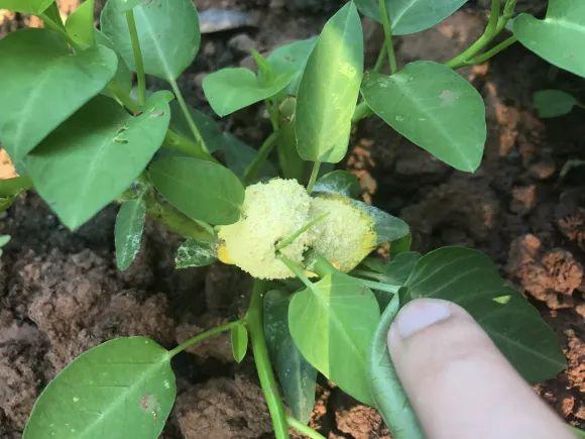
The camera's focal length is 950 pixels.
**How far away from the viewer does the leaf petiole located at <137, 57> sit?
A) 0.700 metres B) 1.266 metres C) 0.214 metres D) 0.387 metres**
C

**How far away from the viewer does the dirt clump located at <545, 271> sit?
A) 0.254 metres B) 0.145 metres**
A

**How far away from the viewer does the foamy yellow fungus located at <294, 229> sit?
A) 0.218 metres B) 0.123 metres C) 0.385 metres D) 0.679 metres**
A

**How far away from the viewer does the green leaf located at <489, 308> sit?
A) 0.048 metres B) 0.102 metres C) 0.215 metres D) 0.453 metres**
C

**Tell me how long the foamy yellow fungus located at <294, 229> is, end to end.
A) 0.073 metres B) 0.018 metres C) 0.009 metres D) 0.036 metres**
D

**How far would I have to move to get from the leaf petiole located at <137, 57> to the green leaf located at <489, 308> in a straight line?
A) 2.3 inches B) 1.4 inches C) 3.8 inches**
C

